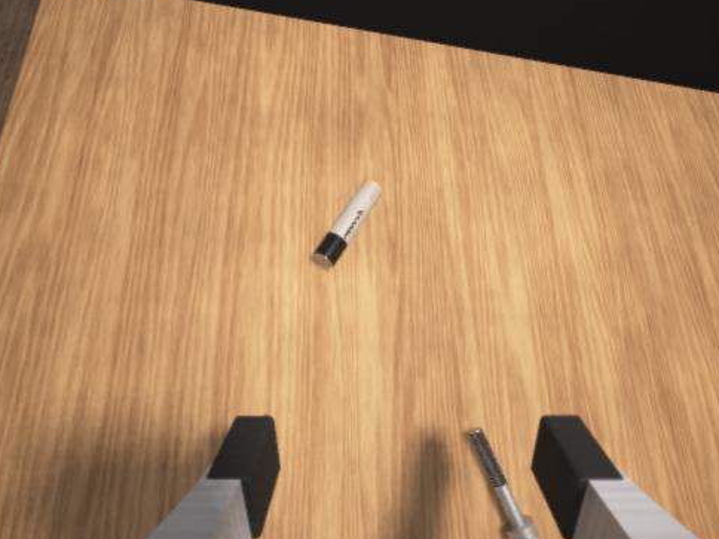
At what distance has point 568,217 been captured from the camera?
0.657 ft

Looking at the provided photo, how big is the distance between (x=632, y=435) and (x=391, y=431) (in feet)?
0.377

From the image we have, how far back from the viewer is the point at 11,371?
0.133 meters

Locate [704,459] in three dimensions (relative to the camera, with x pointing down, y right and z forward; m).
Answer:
(0.091, 0.164, 0.168)

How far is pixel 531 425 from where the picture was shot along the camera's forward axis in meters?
0.159

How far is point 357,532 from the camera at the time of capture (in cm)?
13.4

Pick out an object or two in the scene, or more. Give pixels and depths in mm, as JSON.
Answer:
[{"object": "battery", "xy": [348, 223], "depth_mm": 164}, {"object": "bolt", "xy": [514, 523], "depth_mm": 138}]

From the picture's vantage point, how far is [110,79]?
0.584ft

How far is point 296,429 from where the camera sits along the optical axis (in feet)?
0.468

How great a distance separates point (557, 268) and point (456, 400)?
88 mm

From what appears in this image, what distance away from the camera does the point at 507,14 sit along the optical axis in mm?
503

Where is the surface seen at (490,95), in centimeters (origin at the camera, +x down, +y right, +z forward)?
(-9.9, 7.6, 21.9)

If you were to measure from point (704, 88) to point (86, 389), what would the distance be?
89.8 cm

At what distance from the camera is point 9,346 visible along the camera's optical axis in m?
0.136

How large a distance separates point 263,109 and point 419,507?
18.9 centimetres
